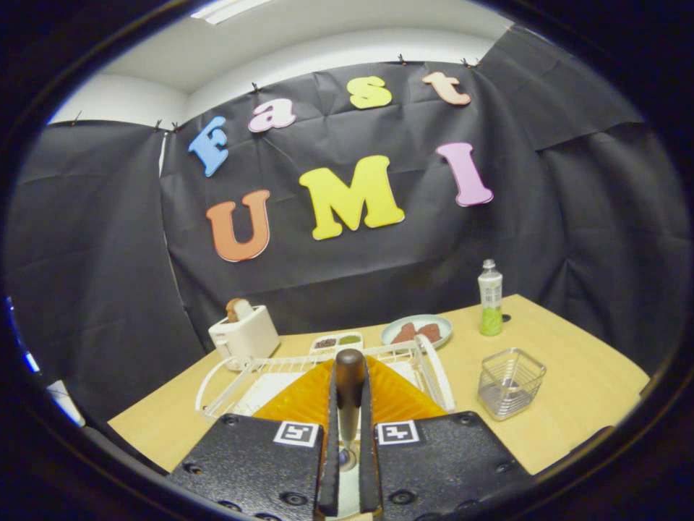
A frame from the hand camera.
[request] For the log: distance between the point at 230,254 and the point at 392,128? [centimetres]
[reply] Around 91.6 cm
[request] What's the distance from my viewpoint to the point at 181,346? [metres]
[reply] Around 0.820 m
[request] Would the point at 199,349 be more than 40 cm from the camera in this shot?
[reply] Yes
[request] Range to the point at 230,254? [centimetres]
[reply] Around 90.7 cm
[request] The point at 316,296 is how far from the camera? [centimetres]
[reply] Around 89.8 cm
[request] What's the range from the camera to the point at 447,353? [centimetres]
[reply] Around 47.0 cm
